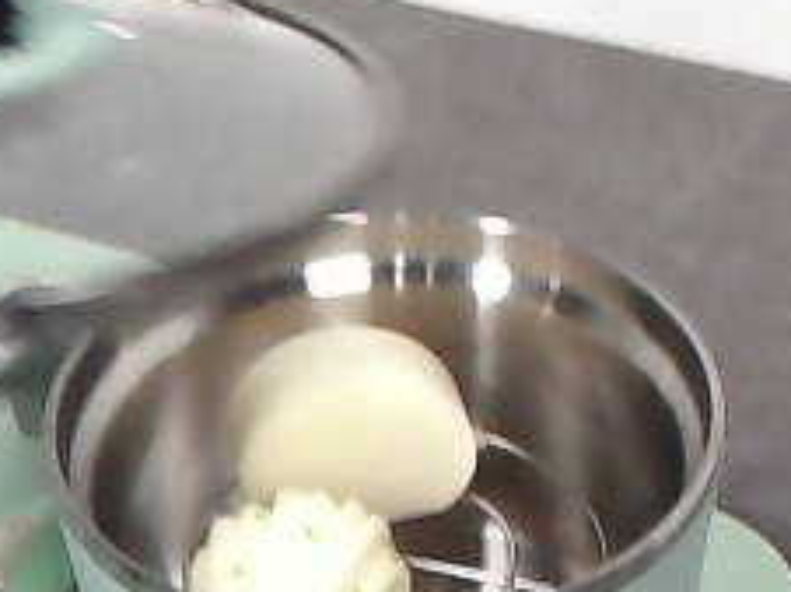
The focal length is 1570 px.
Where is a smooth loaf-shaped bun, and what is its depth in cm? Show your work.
Position in the image: (348, 411)
Endpoints: (232, 423), (470, 423)
Apparent span = 470 − 232 = 238 px
Real span ≈ 6.1 cm
Distance from the camera = focal length × real span / apparent span = 1570 × 6.1 / 238 = 40.2 cm
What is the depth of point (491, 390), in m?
0.42
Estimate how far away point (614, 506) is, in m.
0.40
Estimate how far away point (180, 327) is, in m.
0.40
